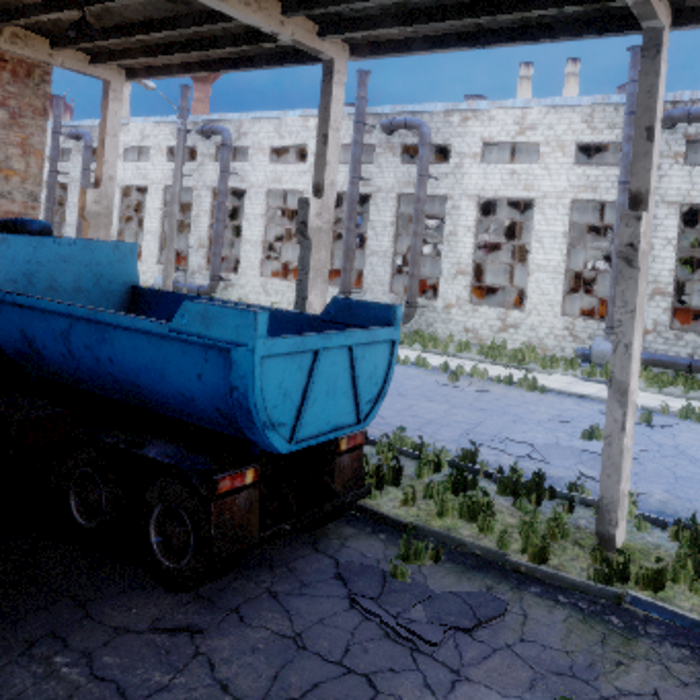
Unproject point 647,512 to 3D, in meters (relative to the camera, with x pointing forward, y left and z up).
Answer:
(11.20, -5.07, -2.65)

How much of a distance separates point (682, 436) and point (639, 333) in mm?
8459

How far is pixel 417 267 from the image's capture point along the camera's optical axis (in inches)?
1214

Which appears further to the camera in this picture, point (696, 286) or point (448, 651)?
point (696, 286)

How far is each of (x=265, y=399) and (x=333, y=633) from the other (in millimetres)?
2520

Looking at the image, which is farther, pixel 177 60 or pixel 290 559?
pixel 177 60

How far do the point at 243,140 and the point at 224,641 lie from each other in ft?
116

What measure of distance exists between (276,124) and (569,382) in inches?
922

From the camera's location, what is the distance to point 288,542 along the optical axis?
9406 millimetres

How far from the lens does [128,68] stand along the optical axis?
642 inches

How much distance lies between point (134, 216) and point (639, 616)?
186 feet

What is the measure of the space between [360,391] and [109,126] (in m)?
11.5

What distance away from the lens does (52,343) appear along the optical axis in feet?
30.9

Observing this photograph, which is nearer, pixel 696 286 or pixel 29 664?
pixel 29 664

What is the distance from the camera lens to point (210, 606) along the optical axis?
7741 mm

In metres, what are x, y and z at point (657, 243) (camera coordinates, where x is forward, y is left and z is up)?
(25.31, -12.57, 4.42)

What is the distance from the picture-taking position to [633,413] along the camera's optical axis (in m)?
9.58

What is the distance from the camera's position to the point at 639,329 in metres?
9.31

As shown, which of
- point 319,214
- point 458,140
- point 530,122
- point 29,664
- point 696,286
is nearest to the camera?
point 29,664

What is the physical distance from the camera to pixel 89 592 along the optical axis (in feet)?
26.2

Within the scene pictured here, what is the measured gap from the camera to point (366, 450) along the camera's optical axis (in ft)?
44.5

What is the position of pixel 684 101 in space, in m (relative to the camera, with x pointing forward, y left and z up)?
(24.05, -13.46, 10.00)

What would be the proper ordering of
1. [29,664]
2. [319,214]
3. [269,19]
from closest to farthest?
[29,664], [269,19], [319,214]
